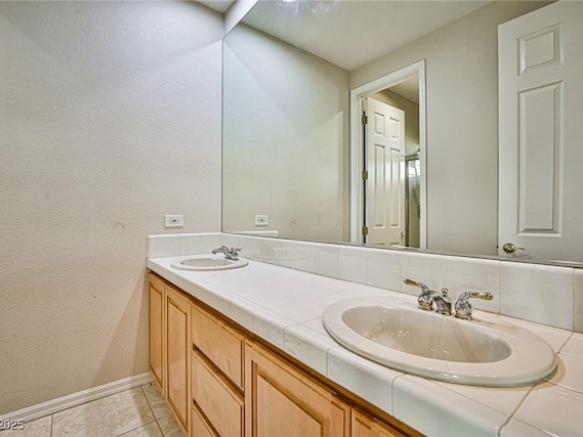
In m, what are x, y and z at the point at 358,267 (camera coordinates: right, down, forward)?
(0.26, 0.19, 1.13)

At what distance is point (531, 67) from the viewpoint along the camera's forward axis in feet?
2.66

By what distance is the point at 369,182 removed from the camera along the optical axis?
4.19 feet

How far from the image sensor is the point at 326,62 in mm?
1556

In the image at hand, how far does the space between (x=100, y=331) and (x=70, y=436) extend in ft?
1.61

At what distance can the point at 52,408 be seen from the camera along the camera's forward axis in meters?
1.53

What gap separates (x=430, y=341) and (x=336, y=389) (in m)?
0.33

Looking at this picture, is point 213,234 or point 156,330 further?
point 213,234

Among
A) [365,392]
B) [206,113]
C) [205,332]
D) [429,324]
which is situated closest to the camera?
[365,392]

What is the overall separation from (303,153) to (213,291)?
99cm

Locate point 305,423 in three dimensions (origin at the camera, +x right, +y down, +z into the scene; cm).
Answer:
(3, 45, 63)

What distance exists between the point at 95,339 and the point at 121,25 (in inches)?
73.2

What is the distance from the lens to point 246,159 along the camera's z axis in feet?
6.78

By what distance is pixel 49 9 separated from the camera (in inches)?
60.4

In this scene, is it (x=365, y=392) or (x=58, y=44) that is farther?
(x=58, y=44)

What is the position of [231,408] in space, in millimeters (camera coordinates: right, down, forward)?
(-187, 593, 900)

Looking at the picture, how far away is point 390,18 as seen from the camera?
123cm

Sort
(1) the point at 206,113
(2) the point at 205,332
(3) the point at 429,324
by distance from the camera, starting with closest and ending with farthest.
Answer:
(3) the point at 429,324 < (2) the point at 205,332 < (1) the point at 206,113

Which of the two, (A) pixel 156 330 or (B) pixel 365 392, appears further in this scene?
(A) pixel 156 330

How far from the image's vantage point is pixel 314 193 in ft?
5.18

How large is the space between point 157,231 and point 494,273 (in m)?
1.77

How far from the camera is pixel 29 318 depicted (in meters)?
1.49

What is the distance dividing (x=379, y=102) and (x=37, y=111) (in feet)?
5.60
